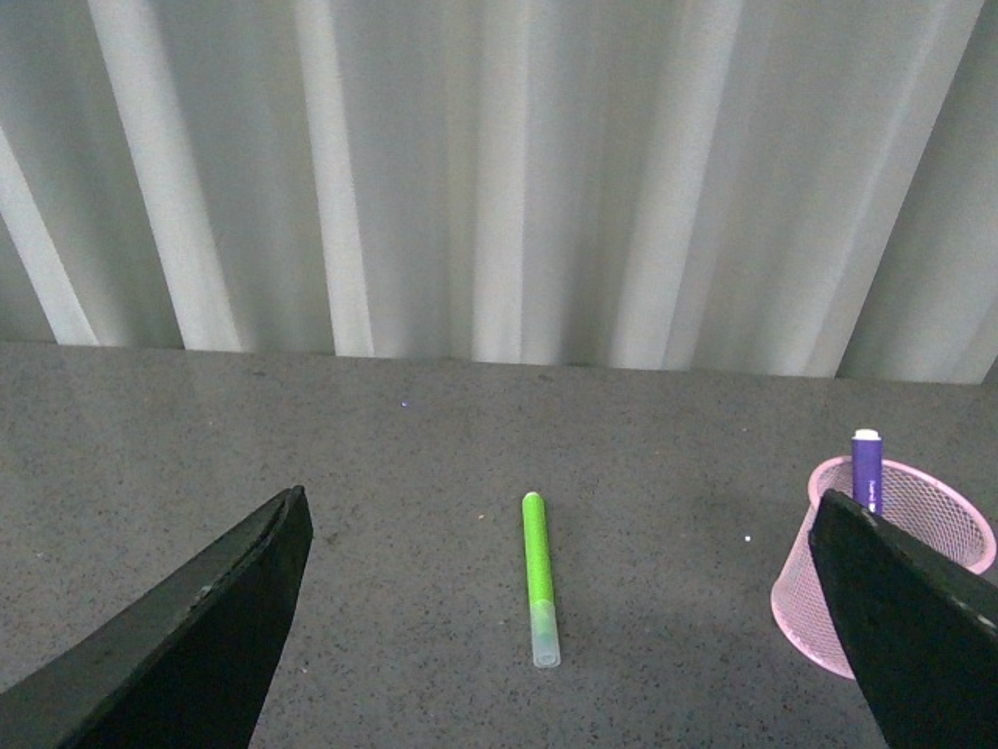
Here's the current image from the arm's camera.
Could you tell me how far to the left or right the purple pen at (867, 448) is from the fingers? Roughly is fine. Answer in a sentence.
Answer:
The TCP must translate sideways to align with the purple pen at (867, 448), by 0.20 metres right.
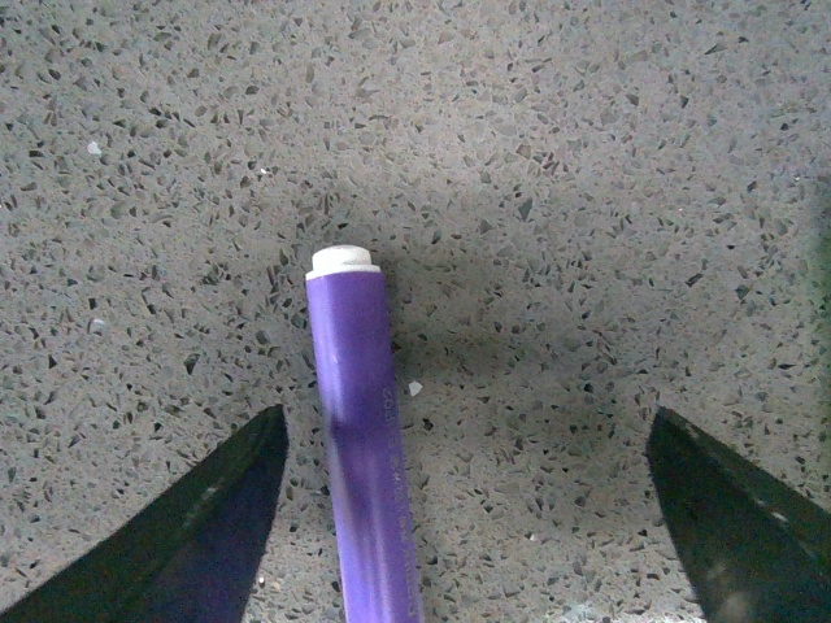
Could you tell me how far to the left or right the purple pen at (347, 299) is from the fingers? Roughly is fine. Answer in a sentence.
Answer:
The TCP must translate sideways to align with the purple pen at (347, 299), by 0.02 metres left.
